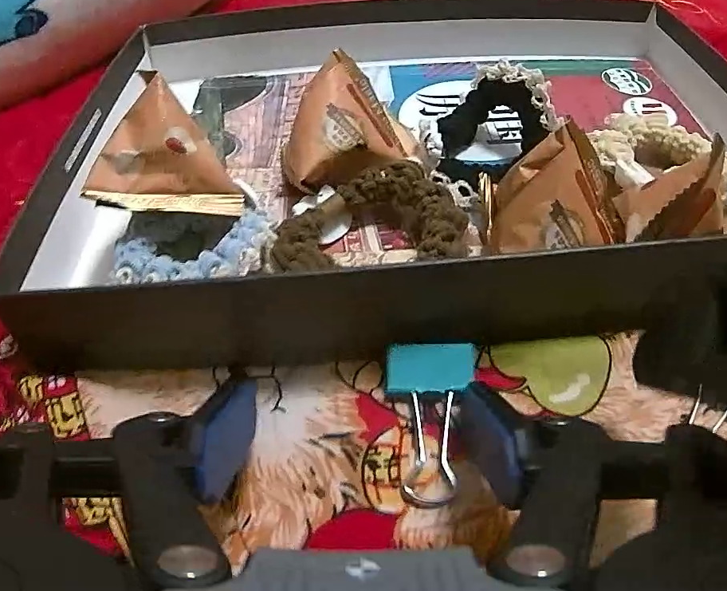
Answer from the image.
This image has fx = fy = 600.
> how far is the spot at (215, 308) from the spot at (552, 265) in real life
(in centimeters) Just the number.
9.8
> So how much further back is the spot at (98, 262) than the spot at (215, 308), then (centimeters)? Just the number.
5.4
> Say how far the spot at (210, 560) is from the spot at (422, 294). (in centimeters) Just the number.
11.7
> Depth to the spot at (630, 1), please. (in centimeters) Just the number.
31.0
> Give me the direct distance from the spot at (630, 1) to the spot at (681, 159). (in centimeters) Just the number.
14.6
> Compute the depth of the spot at (422, 294) in camera coordinates. (in centimeters) Just the number.
17.0
> Which is the closer of the two, the spot at (681, 159) or the spot at (210, 560)?
spot at (210, 560)
